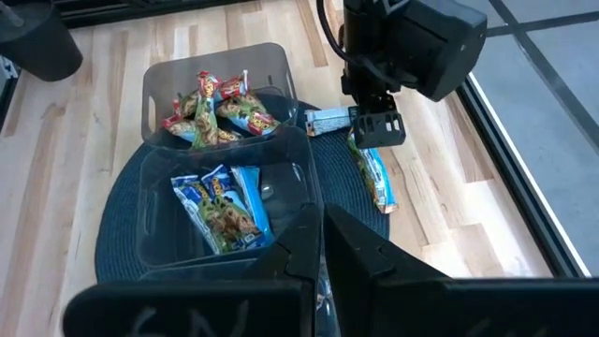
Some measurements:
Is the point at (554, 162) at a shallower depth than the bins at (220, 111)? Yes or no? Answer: no
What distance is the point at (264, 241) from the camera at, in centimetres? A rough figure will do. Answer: 35 centimetres
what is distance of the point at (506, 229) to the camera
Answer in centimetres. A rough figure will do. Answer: 38 centimetres
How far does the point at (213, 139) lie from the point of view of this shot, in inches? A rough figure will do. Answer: 16 inches
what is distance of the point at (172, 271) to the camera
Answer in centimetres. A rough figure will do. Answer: 30 centimetres
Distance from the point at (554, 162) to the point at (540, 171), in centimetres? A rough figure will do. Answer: 9 centimetres
